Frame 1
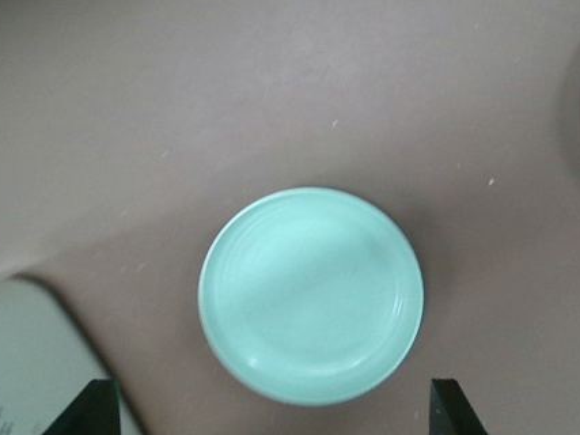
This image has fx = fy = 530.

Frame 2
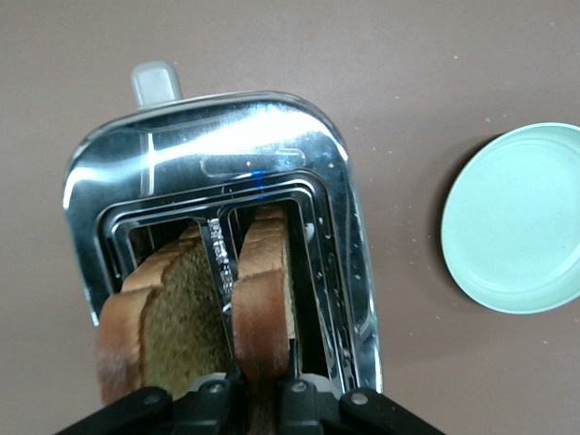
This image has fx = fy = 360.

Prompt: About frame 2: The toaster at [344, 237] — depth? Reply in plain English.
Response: Depth: 189 millimetres.

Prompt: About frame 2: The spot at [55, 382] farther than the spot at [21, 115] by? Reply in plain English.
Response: The spot at [55, 382] is 54 millimetres farther back.

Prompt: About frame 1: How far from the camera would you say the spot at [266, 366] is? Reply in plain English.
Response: 500 millimetres or so.

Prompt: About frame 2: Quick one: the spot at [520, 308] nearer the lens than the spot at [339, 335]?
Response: No

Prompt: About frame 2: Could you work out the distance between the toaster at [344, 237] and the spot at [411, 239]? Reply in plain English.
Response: Around 222 millimetres, point to point.

